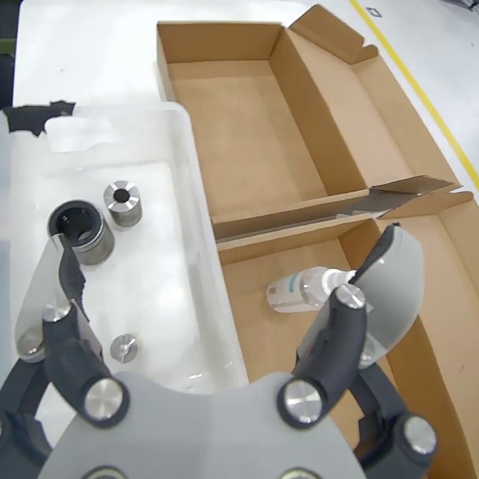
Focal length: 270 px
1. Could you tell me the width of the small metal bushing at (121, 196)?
36 millimetres.
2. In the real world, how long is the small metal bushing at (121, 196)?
57 millimetres.
